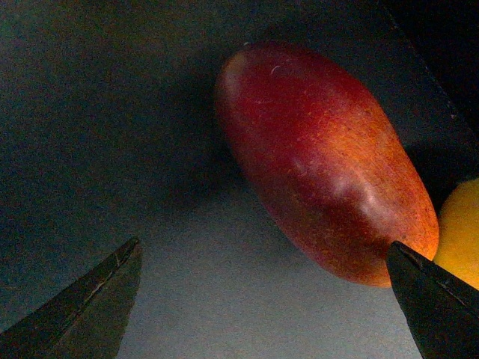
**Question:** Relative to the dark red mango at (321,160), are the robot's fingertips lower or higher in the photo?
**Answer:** Lower.

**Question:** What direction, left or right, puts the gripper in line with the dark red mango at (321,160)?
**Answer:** Right.

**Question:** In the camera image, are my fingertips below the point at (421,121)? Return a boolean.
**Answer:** True.

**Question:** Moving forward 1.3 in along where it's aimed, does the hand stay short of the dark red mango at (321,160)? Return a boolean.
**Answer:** False

